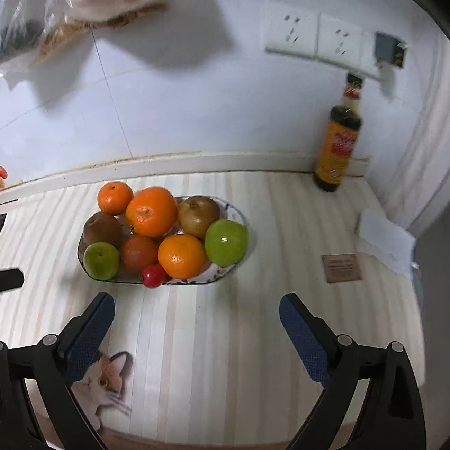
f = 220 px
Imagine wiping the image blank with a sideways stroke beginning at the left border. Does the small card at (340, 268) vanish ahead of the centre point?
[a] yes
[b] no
b

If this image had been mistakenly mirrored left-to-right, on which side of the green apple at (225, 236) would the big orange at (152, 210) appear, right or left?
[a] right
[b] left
a

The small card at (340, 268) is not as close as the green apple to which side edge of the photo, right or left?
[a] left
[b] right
a

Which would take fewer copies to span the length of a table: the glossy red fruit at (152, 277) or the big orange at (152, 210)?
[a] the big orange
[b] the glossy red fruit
a

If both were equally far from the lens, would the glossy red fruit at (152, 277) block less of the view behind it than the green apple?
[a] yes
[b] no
a

